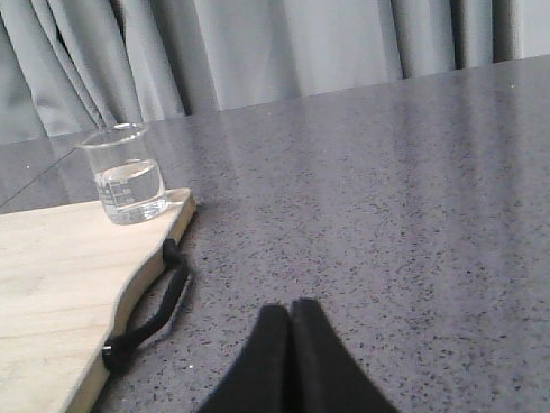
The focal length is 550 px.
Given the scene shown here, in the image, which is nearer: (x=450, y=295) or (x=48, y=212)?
(x=450, y=295)

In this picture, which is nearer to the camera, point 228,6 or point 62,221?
point 62,221

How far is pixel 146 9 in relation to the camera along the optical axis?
69.6 centimetres

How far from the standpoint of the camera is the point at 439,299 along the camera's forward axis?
0.874 ft

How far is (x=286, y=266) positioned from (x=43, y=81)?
0.561 meters

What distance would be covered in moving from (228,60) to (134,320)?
1.605 ft

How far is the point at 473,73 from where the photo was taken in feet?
2.177

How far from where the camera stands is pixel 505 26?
68.7 cm

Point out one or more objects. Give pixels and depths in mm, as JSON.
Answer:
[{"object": "black strap handle", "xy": [171, 297], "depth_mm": 295}]

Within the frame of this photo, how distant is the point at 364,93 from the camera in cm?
67.6

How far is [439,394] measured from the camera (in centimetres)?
21.2

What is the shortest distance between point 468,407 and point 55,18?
0.681 metres

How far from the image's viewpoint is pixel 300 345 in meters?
0.094

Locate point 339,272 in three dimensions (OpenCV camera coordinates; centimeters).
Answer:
(3.6, 3.7, 30.6)

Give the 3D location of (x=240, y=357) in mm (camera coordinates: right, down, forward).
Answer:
(-6, 25, 91)

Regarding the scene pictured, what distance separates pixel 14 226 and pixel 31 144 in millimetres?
375

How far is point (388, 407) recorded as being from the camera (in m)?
0.076

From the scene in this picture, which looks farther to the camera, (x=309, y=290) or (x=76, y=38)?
(x=76, y=38)
